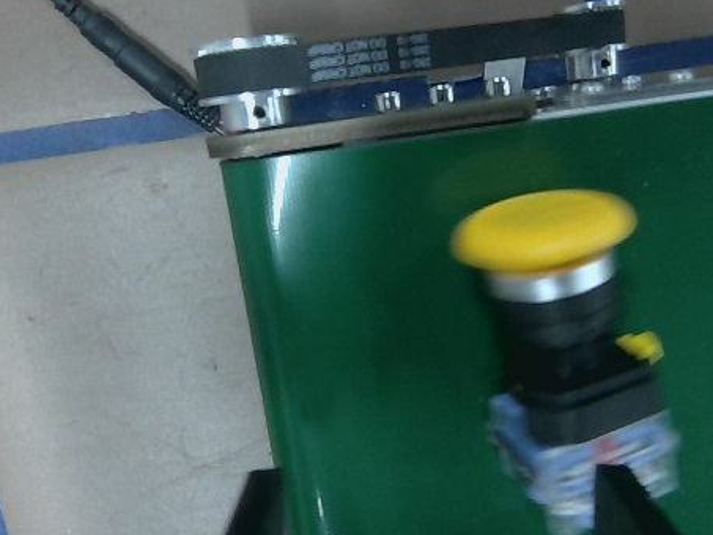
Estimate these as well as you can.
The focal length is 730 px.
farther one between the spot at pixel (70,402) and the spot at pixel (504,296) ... The spot at pixel (70,402).
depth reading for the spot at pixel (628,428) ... 182 mm.
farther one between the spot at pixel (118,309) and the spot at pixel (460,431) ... The spot at pixel (118,309).
